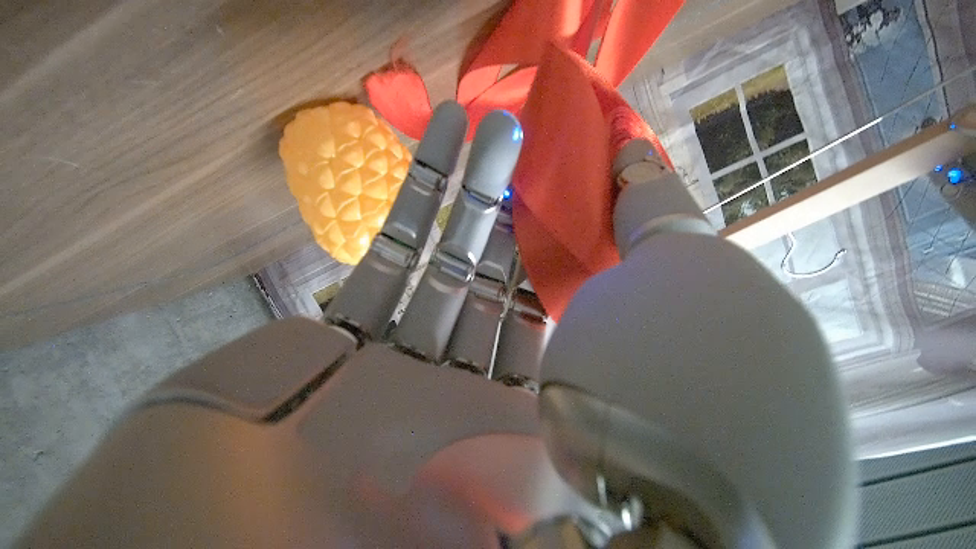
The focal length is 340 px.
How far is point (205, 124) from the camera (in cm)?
18.4
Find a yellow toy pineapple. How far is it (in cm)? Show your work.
Position in the image: (343, 153)
Edges: (300, 214), (387, 127)
Span in pixels = √((387 - 300)² + (214 - 127)²) = 123 px
Real span ≈ 7.9 cm
Distance = focal length × real span / span in pixels = 340 × 7.9 / 123 = 21.8 cm
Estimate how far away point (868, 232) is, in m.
0.630
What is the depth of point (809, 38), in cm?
59.7
